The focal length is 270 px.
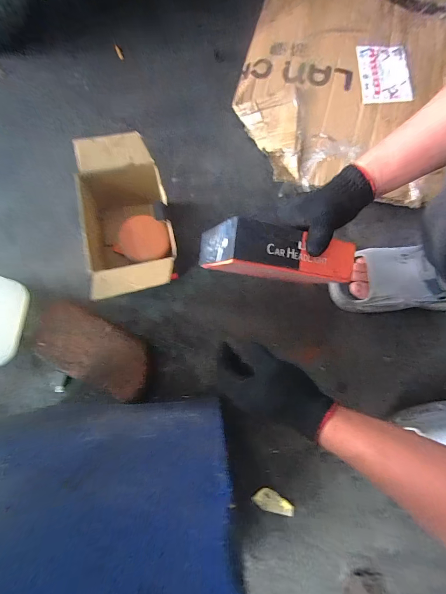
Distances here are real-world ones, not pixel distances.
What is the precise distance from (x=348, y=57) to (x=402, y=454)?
774mm

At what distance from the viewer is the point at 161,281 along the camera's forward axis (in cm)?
40.8

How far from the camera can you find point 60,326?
503mm

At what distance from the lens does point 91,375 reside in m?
0.481

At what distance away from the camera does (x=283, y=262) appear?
327 millimetres

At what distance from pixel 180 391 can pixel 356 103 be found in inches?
28.03

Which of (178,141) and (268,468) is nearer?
(268,468)

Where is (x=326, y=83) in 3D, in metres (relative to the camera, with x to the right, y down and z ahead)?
(0.229, -0.472, 0.599)

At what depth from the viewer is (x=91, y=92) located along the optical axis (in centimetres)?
66.8

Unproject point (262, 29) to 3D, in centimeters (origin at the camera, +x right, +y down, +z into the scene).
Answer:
(9.5, -65.3, 66.1)

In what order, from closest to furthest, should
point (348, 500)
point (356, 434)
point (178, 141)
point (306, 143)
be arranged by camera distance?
1. point (356, 434)
2. point (348, 500)
3. point (306, 143)
4. point (178, 141)

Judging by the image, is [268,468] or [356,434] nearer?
[356,434]

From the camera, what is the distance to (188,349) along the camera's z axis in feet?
1.778

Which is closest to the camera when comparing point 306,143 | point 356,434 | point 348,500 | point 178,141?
point 356,434

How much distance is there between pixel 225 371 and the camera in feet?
1.170

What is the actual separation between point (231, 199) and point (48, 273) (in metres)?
0.433

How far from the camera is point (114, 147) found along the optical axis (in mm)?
494

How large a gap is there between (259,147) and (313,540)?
31.19 inches

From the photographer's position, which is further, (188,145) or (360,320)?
(188,145)

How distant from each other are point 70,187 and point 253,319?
0.526m

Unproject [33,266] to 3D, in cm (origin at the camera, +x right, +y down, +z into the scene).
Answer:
(-41.1, -6.7, 58.6)

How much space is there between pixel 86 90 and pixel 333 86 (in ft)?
1.920

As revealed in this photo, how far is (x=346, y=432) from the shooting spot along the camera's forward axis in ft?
0.920
